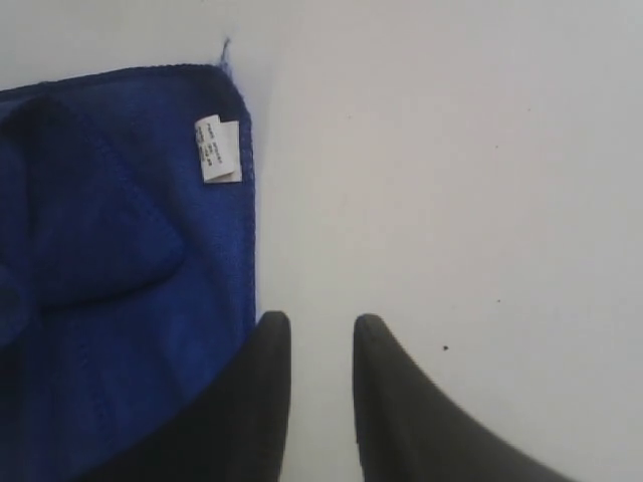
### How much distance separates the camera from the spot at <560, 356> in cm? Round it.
17

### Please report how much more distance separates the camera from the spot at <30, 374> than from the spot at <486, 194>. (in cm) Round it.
4

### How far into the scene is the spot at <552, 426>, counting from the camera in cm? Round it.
17

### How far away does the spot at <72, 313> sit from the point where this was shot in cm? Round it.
23

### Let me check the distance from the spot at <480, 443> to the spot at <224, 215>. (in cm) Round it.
16

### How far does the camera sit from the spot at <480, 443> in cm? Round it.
7

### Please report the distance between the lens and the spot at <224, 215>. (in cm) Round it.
21

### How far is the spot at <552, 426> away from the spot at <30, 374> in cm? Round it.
22

